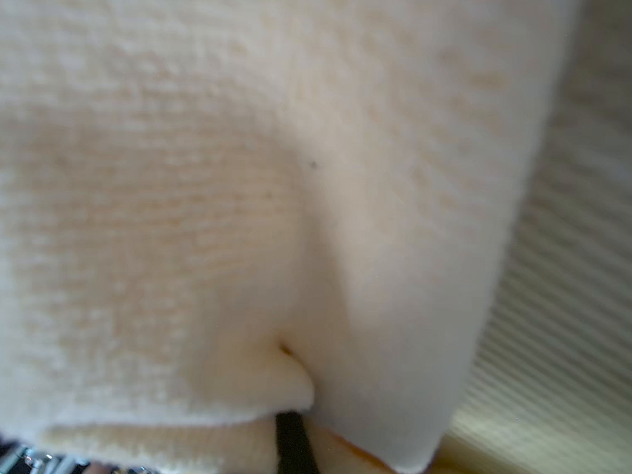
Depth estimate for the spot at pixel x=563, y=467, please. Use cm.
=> 8.3 centimeters
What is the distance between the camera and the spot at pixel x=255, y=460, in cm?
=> 6.6 centimeters
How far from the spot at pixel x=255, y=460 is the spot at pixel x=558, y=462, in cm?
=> 7.8 centimeters
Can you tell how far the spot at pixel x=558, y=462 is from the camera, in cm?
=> 8.3 centimeters
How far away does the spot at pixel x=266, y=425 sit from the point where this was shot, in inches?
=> 2.8 inches
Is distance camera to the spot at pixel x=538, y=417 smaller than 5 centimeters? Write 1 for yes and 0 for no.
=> 0
